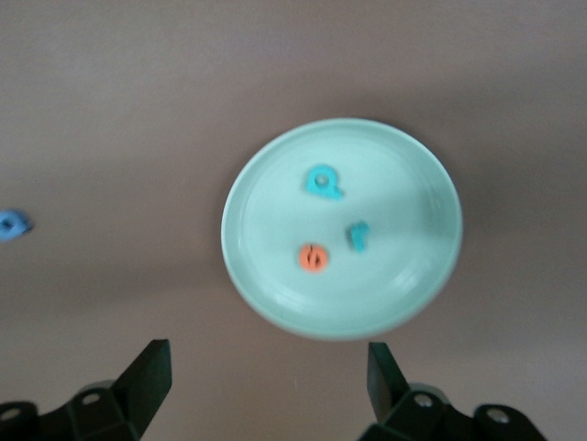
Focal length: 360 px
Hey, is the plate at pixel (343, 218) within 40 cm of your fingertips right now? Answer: Yep.
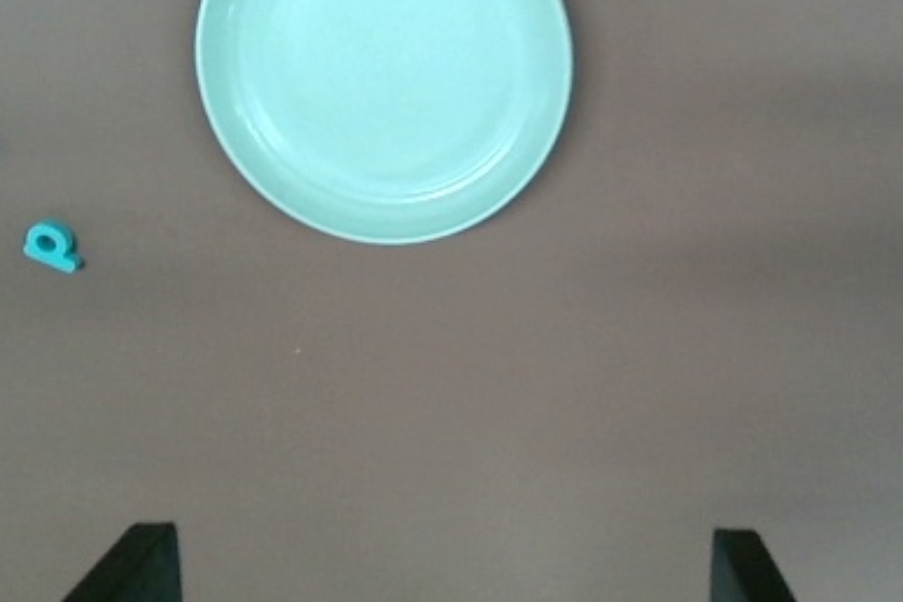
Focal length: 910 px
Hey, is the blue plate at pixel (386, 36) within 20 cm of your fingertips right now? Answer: Nope.
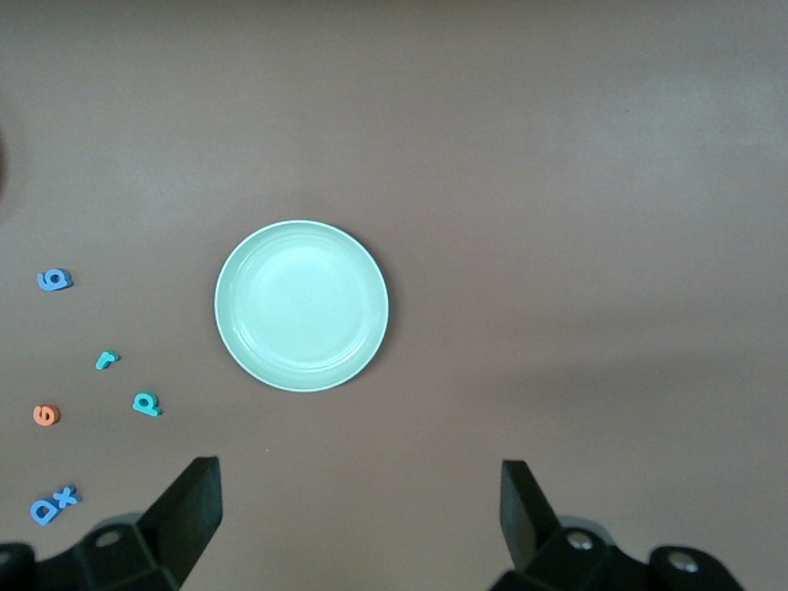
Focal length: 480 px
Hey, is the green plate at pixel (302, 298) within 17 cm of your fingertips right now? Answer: Nope.
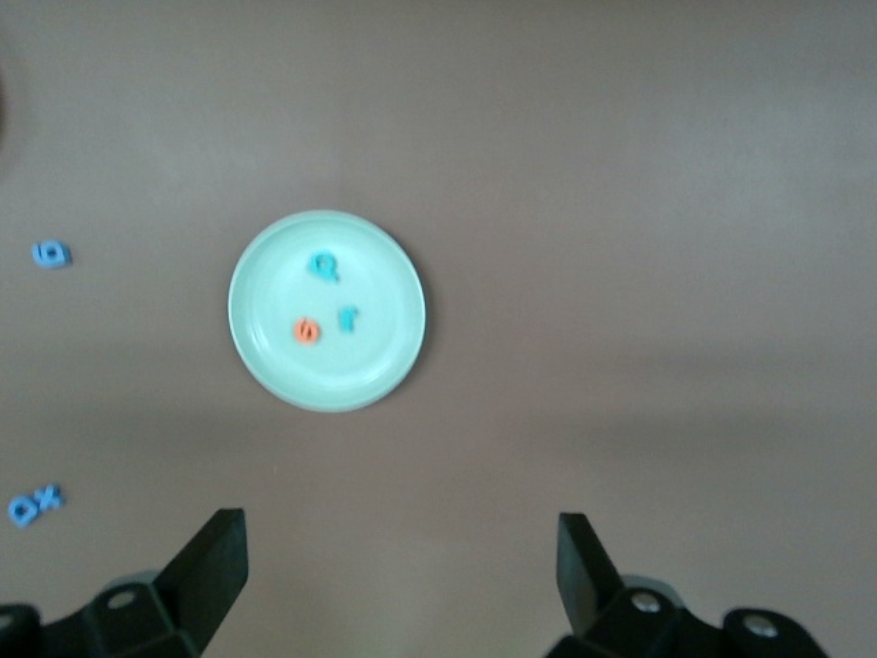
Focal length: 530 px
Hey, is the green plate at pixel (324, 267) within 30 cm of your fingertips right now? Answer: Nope.
